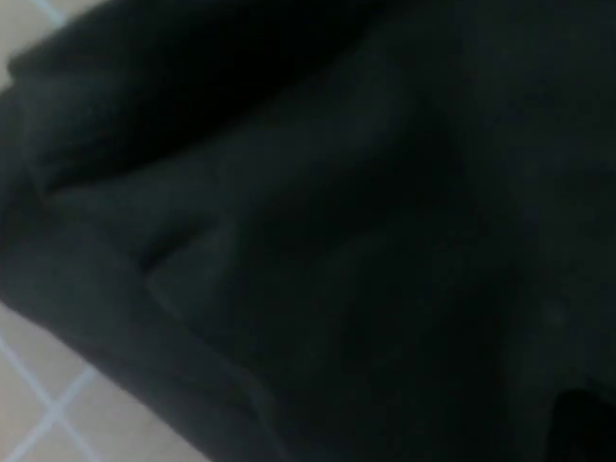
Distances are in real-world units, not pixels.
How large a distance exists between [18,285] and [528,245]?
131 mm

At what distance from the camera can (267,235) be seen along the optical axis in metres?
0.20

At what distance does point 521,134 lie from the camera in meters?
0.21

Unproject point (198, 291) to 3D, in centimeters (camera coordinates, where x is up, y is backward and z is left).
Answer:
(-1.4, -20.2, 2.6)

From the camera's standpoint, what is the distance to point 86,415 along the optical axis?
24.3cm

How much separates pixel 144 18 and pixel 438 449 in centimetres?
12.2

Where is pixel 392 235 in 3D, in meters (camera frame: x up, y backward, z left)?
(-0.001, -0.208, -0.020)

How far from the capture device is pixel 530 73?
0.670 feet

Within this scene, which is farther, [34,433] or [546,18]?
[34,433]

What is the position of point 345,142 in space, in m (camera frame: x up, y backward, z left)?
(0.021, -0.207, -0.009)

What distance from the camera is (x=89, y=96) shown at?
20.3 centimetres

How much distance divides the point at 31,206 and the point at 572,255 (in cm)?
13.5

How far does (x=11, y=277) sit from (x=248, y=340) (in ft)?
0.23

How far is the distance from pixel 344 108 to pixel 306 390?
0.07 meters

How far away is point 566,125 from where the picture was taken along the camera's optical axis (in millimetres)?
203

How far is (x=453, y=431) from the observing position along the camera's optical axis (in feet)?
0.68

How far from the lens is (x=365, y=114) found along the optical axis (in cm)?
20.9

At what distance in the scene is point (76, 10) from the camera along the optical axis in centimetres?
23.9

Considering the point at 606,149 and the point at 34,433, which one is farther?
the point at 34,433

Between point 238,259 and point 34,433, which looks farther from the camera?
point 34,433

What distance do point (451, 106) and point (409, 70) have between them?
0.044ft
